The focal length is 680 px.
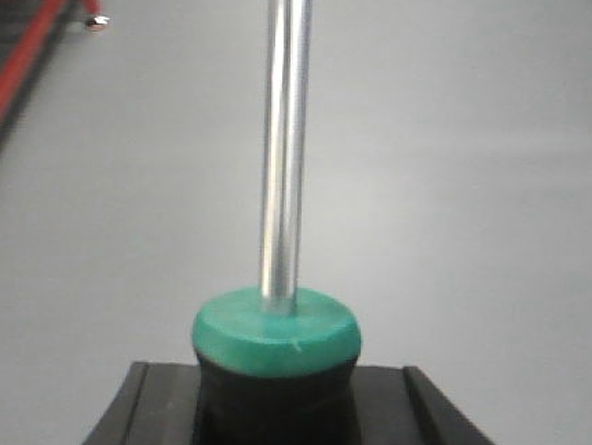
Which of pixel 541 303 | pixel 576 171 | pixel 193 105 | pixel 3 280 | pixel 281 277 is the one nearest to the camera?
pixel 281 277

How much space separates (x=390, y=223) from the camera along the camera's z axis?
5.395 feet

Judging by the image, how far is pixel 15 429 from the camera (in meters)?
1.319

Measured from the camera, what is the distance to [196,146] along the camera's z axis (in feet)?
6.173

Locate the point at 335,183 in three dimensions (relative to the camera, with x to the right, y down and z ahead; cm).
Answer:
(10.1, -10.0, 175.3)

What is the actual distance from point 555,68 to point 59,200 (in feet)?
4.792

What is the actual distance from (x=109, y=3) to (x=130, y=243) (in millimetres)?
1193

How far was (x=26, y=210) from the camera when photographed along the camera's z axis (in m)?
1.744

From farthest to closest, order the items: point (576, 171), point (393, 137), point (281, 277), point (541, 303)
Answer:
point (393, 137), point (576, 171), point (541, 303), point (281, 277)

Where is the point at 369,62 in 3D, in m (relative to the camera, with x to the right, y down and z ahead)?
(0.227, -0.494, 2.124)

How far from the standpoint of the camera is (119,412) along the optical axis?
0.102 m

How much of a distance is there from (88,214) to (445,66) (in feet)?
3.723

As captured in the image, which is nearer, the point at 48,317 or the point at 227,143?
the point at 48,317

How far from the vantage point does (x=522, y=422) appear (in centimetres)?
127.4

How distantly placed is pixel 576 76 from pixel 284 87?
2.123 m

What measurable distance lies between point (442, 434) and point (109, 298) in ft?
4.950

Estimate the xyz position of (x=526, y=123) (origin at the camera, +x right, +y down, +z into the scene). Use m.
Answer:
(0.624, -0.269, 1.881)

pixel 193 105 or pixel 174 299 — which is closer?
pixel 174 299

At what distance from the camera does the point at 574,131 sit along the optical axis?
1847mm

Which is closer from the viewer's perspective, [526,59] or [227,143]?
[227,143]

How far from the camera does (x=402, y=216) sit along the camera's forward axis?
166.0 centimetres

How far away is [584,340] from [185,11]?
169.2cm

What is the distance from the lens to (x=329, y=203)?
1.703m
